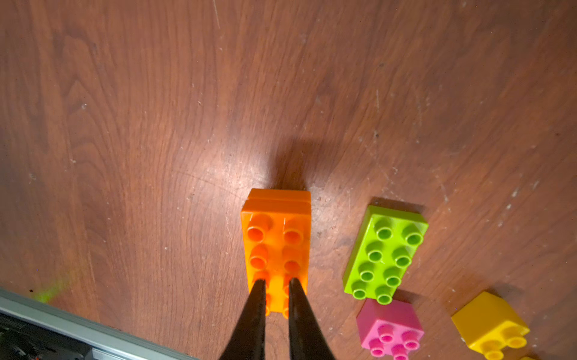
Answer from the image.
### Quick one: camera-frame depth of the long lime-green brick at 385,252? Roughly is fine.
12 cm

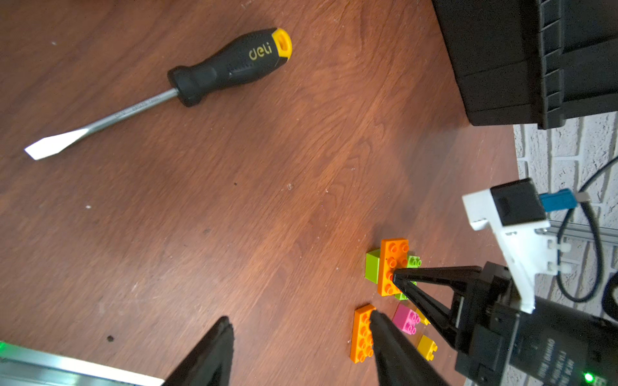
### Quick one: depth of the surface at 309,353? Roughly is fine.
24 cm

